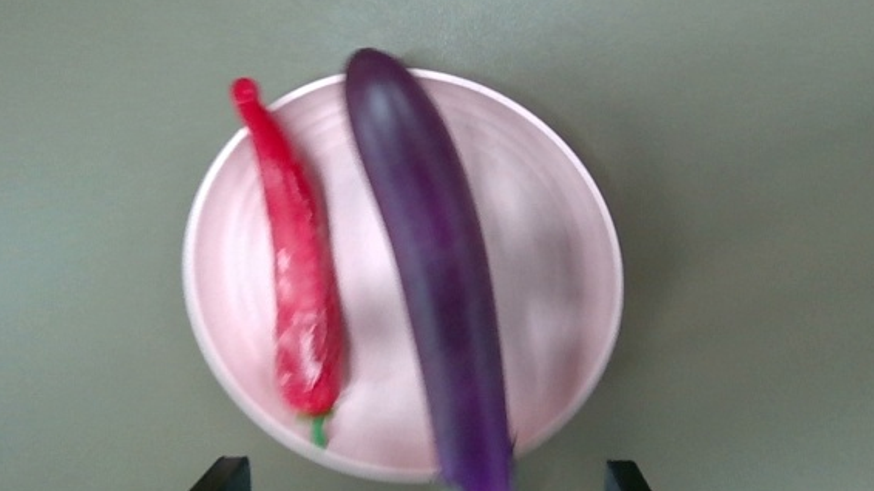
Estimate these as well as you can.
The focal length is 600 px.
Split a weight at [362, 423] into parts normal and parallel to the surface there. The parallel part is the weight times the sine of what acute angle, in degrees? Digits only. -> 26
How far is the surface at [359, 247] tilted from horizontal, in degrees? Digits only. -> 3
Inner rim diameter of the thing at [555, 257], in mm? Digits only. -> 188
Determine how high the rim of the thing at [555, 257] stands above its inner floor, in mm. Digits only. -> 23
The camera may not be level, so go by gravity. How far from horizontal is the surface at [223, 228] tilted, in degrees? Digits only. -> 31
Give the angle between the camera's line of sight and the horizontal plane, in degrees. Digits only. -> 72
